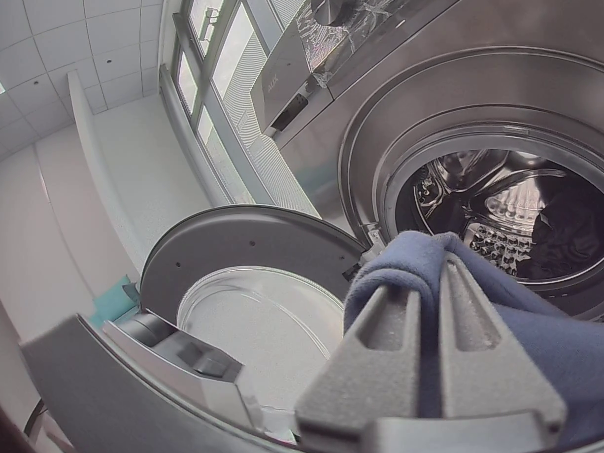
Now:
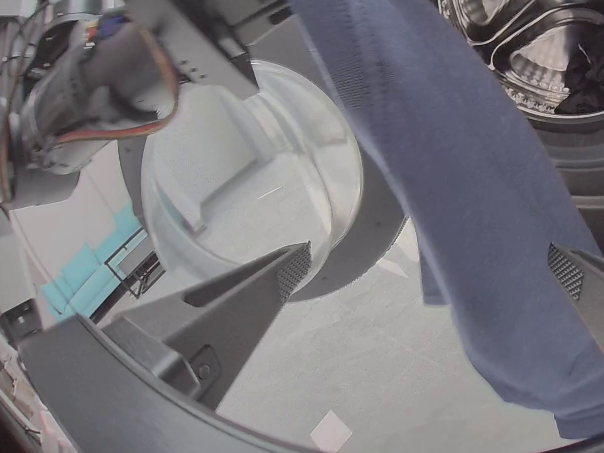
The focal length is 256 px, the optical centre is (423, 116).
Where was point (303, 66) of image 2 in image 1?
[308, 273]
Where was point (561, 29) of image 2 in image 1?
[528, 182]
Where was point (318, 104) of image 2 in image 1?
[324, 302]
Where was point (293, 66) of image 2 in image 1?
[300, 273]
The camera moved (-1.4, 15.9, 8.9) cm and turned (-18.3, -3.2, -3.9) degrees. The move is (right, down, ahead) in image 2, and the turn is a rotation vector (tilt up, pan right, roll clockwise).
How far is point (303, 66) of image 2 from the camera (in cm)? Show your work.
Match in image 1: (308, 273)
Lens distortion: too large to triangulate
Depth by eye ≈ 27.8 cm
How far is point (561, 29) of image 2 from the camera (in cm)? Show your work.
Match in image 1: (528, 182)
Lens distortion: too large to triangulate
Depth by eye ≈ 44.7 cm
